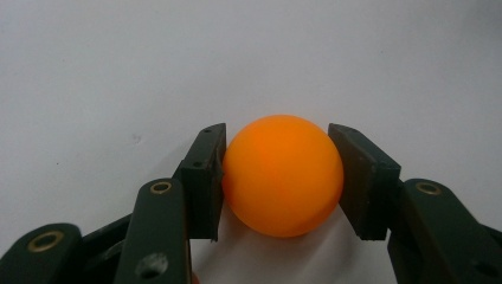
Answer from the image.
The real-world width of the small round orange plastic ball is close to 3.4 cm.
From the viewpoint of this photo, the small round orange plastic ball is 6.6 cm away.
